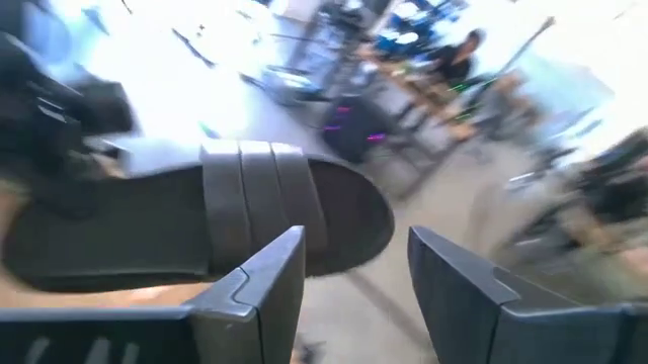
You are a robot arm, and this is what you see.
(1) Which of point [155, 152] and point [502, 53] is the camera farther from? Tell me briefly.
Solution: Given point [155, 152] and point [502, 53], the farther one from the lens is point [502, 53].
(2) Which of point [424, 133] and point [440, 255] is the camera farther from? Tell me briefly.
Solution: Given point [424, 133] and point [440, 255], the farther one from the lens is point [424, 133].
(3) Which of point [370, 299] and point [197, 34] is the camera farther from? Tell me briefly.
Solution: Given point [370, 299] and point [197, 34], the farther one from the lens is point [197, 34].
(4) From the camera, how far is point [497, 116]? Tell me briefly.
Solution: From the viewpoint of this photo, point [497, 116] is 13.2 feet away.
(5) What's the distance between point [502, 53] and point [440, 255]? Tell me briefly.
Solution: The segment joining point [502, 53] and point [440, 255] has a length of 14.5 feet.
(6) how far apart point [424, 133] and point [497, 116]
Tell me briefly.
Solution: Between point [424, 133] and point [497, 116], the distance is 3.7 feet.
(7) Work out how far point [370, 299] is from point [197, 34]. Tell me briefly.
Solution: Point [370, 299] and point [197, 34] are 10.3 feet apart.
